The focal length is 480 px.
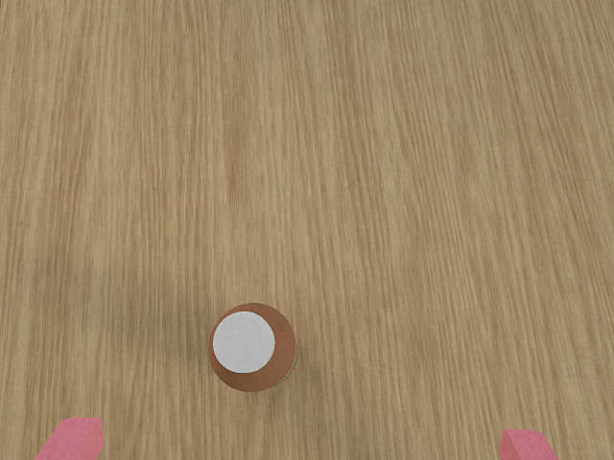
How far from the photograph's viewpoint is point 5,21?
0.458m

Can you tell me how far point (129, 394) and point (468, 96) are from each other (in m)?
0.380

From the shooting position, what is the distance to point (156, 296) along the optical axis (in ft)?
1.254

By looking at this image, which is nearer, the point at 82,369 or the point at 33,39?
the point at 82,369

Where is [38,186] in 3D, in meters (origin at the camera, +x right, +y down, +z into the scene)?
(-0.229, -0.037, 0.409)

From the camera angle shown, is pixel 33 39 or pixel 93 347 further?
pixel 33 39

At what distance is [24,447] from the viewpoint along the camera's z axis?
350 millimetres

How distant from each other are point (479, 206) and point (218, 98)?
249 millimetres

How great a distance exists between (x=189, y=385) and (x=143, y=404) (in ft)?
0.119

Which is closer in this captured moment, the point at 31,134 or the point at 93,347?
the point at 93,347

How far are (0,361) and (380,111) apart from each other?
1.217 ft

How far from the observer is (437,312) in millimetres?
379

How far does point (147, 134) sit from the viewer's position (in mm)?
424

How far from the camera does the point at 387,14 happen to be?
461 mm

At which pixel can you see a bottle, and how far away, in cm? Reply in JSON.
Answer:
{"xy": [252, 348], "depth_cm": 23.8}

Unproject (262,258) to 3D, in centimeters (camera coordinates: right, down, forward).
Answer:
(-3.6, 2.3, 39.2)

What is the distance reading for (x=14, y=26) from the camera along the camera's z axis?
1.498ft

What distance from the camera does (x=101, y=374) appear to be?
0.365m
